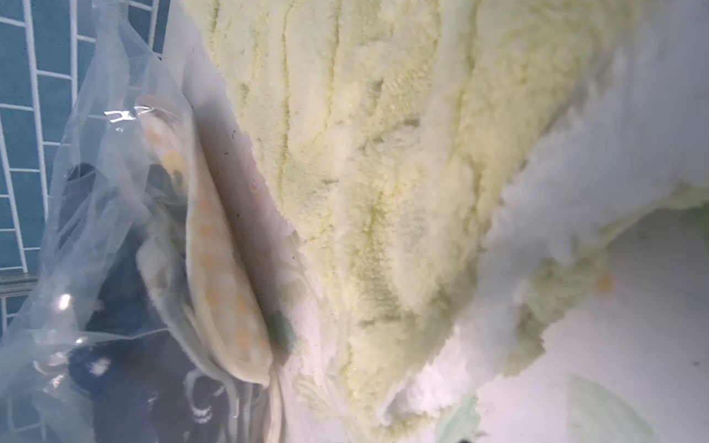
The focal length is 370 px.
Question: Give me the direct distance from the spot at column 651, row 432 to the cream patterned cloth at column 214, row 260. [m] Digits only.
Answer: 0.267

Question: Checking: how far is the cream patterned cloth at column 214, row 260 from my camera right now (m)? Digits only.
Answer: 0.284

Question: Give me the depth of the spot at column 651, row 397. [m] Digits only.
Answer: 0.102

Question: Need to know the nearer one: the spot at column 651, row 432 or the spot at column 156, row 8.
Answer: spot at column 651, row 432

